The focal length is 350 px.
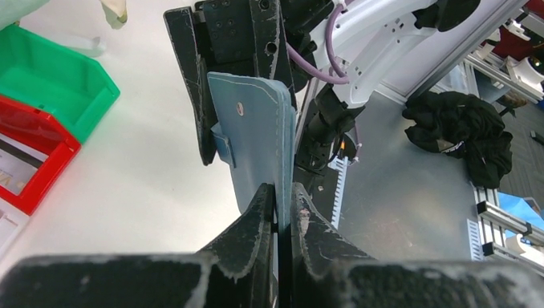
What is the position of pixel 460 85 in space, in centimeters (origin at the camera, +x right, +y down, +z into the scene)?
(63.0, -22.9, 112.1)

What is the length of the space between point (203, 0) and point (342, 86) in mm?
375

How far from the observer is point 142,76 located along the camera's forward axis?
26.12 inches

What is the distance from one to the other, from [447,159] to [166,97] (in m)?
0.720

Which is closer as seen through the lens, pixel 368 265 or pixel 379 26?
pixel 368 265

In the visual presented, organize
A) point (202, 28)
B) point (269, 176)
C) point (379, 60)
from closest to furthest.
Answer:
1. point (269, 176)
2. point (202, 28)
3. point (379, 60)

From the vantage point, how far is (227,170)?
0.630 metres

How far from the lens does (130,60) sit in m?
0.673

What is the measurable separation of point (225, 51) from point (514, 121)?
349.0 centimetres

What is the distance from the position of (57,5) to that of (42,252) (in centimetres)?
47.9

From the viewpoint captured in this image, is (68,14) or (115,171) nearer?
(115,171)

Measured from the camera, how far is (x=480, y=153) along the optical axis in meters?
0.887

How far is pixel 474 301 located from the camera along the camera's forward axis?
0.102 ft

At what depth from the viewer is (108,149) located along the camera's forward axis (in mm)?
566

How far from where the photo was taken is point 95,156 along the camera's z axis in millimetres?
553

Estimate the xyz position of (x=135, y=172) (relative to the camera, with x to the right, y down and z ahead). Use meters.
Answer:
(-0.219, 0.029, 0.565)

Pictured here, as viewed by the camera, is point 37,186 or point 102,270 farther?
point 37,186

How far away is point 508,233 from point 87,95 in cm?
98.3

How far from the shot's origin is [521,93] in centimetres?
130.8

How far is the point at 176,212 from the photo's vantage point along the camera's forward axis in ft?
1.832

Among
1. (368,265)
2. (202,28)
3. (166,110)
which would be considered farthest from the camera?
(166,110)

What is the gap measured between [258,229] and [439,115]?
901 mm

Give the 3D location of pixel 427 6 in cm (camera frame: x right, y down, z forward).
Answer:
(20.2, -19.2, 43.6)
